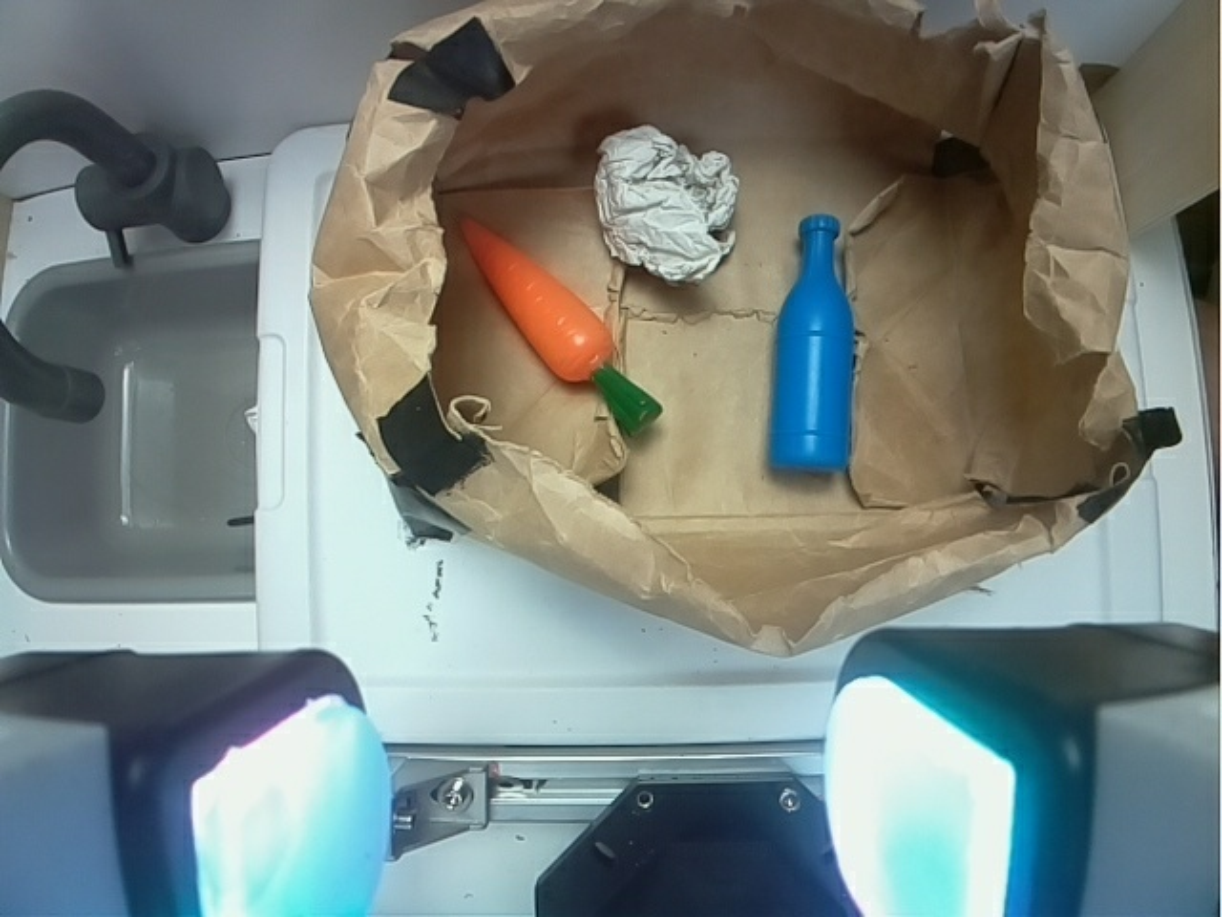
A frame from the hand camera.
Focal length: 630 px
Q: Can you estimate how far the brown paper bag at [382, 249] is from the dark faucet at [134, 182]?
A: 187 millimeters
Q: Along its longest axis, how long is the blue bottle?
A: 109 millimeters
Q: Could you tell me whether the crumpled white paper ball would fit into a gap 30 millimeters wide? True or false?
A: false
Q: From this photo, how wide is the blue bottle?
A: 31 millimeters
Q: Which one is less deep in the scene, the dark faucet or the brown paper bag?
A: the brown paper bag
